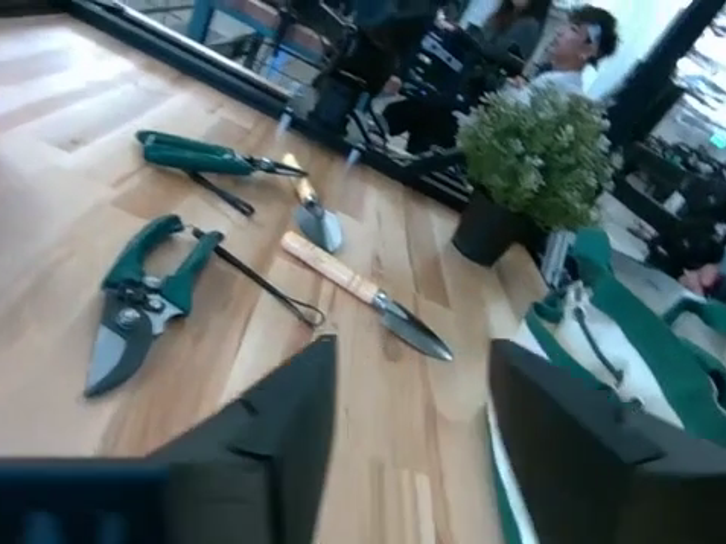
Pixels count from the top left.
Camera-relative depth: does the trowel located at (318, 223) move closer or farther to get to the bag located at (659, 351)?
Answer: Closer
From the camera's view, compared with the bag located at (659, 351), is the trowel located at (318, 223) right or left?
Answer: Left
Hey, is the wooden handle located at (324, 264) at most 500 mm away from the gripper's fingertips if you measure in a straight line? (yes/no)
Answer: Yes
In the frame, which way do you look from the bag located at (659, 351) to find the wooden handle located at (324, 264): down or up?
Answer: Up
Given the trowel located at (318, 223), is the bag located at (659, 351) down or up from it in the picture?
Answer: Down
